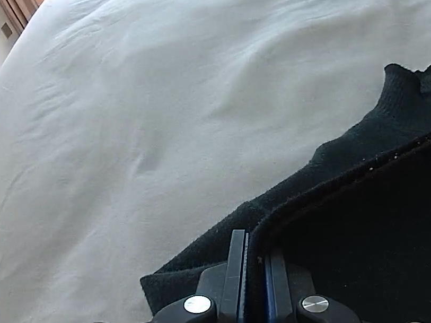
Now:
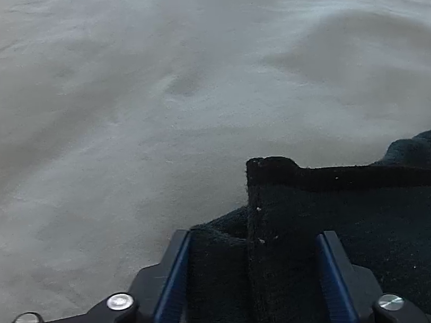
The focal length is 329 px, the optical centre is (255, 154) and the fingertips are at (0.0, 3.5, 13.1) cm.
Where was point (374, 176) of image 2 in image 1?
[296, 188]
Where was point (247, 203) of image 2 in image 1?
[195, 240]
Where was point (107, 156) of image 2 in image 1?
[107, 232]
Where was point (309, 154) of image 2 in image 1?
[245, 185]
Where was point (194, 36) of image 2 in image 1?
[151, 118]
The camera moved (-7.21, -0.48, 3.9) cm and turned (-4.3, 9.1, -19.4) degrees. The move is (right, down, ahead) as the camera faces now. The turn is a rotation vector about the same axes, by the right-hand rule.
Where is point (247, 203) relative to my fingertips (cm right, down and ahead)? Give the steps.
Same point in image 1: (195, 240)
Lens distortion: small
Without the rotation = (195, 240) rotated by (4.3, -9.1, 19.4) degrees = (119, 184)
Parallax in x = 119 - 247 = -128 px
Pixels from centre = 119 - 255 = -136 px
Depth = (focal length · move right - pixels from centre · move ahead) / parallax = (329 · (-7.21) - (-136) · 3.9) / (-128) = (-2372.09 - (-530.4)) / (-128) = -1841.69 / (-128) = 14.4 cm
Right of the camera = (x - centre x) · depth / focal length = (247 - 255) · 14.4 / 329 = -0.4 cm
Down from the camera = (y - centre y) · depth / focal length = (203 - 154) · 14.4 / 329 = 2.1 cm
Offset = (right, down, depth) - fingertips = (-0.4, 2.1, 14.4) - (0.0, 3.5, 13.1) = (-0.4, -1.4, 1.3) cm
Would closing now pinch that exact spot? no
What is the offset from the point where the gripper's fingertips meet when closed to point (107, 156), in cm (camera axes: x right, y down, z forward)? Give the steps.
Same point in image 1: (107, 232)
Lens distortion: too large to triangulate
Estimated depth ≈ 15.4 cm
Right of the camera ≈ -7.5 cm
Down from the camera ≈ 0.1 cm
Offset = (right, down, depth) - fingertips = (-7.5, 0.1, 15.4) - (0.0, 3.5, 13.1) = (-7.5, -3.4, 2.3) cm
Would closing now pinch that exact spot? no
